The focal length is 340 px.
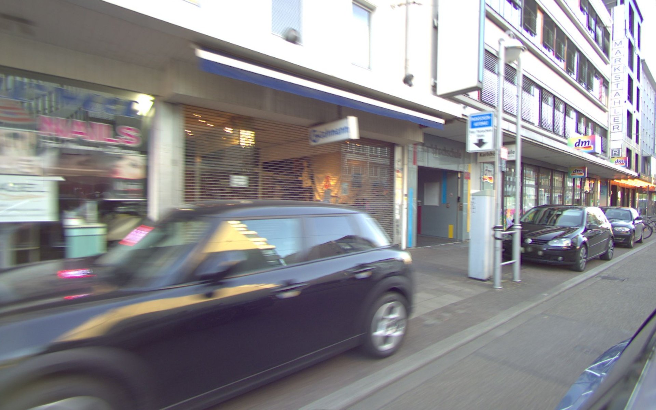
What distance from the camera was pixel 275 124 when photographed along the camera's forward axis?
7.83 meters

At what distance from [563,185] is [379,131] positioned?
53.7ft

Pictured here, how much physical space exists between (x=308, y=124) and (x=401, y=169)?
141 inches

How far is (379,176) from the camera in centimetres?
902

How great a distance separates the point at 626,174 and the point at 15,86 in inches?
1356

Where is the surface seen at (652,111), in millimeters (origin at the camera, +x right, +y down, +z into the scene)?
(39144, -10216, 40428)

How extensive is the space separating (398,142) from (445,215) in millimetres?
4458

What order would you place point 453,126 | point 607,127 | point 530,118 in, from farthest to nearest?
point 607,127 → point 530,118 → point 453,126

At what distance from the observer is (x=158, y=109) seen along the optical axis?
18.4 feet

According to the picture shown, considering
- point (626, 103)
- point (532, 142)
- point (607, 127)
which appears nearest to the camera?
point (532, 142)

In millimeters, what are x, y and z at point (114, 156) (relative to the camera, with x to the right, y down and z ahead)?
(-3231, -660, 5253)

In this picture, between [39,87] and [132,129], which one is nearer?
[39,87]

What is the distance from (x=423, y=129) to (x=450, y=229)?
4734 mm

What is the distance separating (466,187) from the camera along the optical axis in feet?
39.6

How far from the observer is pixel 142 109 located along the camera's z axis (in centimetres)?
546

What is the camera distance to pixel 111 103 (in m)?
5.16

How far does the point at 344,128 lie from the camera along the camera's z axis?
6.42 m

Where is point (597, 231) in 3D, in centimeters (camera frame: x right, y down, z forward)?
(672, 72, 832)

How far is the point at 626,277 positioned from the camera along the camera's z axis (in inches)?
280

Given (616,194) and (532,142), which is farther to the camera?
(616,194)

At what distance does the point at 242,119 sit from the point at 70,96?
2.62m

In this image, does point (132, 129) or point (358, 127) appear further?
point (358, 127)

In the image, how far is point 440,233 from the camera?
41.7ft
